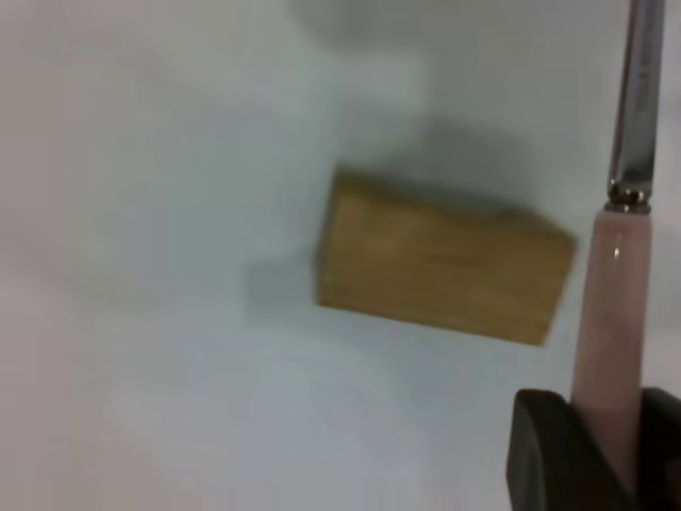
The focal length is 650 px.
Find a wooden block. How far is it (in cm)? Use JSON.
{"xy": [441, 261], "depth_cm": 18.2}
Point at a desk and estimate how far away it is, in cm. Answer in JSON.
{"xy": [138, 214], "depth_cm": 20.0}
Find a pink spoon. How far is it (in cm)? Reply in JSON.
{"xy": [613, 309], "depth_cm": 12.2}
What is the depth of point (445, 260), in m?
0.18
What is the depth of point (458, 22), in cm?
18.2
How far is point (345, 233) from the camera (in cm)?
18.2
